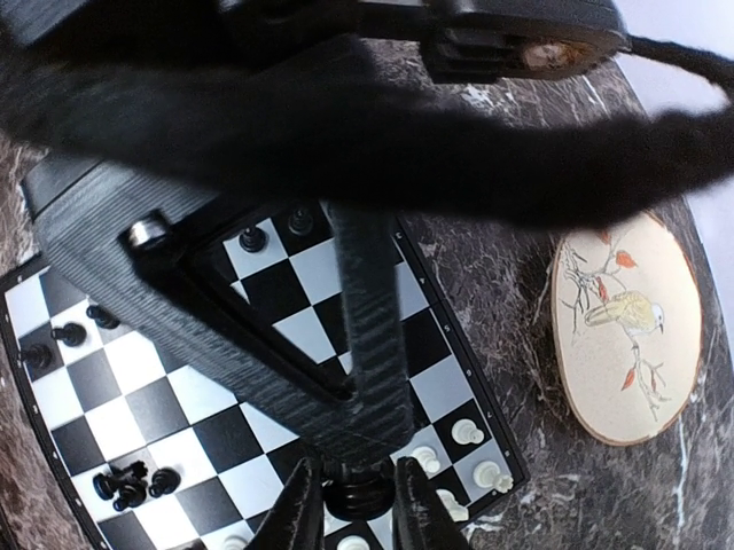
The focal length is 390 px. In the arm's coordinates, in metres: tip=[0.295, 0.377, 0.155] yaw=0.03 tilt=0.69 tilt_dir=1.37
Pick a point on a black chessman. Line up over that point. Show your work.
Black chessman: at (358, 489)
Going straight down, the gripper lands at: (357, 475)
Gap right in the image ≈ -0.002 m
Gap up in the image ≈ 0.000 m
Image right, in the arm's axes = (cos(yaw), sin(yaw)) = (cos(0.03), sin(0.03)) = (1.000, 0.030)
Image up, in the arm's axes = (-sin(yaw), cos(yaw)) = (-0.030, 1.000)
Move = gap right × image right + gap up × image up = -0.002 × (1.000, 0.030) + 0.000 × (-0.030, 1.000) = (-0.002, 0.000) m
New position = tip + move = (0.295, 0.377) + (-0.002, 0.000) = (0.293, 0.377) m
Length of the move = √((-0.002)² + 0.000²) = 0.002 m
Lined up before moving (within 0.02 m)? 0.002 < 0.02, so yes
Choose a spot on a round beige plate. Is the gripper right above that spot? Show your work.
Round beige plate: at (625, 327)
Going straight down, the gripper lands at: (357, 475)
Gap right in the image ≈ 0.247 m
Gap up in the image ≈ 0.048 m
Image right, in the arm's axes = (cos(yaw), sin(yaw)) = (cos(0.03), sin(0.03)) = (1.000, 0.030)
Image up, in the arm's axes = (-sin(yaw), cos(yaw)) = (-0.030, 1.000)
Move = gap right × image right + gap up × image up = 0.247 × (1.000, 0.030) + 0.048 × (-0.030, 1.000) = (0.246, 0.055) m
New position = tip + move = (0.295, 0.377) + (0.246, 0.055) = (0.541, 0.432) m
Length of the move = √(0.246² + 0.055²) = 0.252 m
Lined up (within 0.02 m)? 0.252 ≥ 0.02, so no
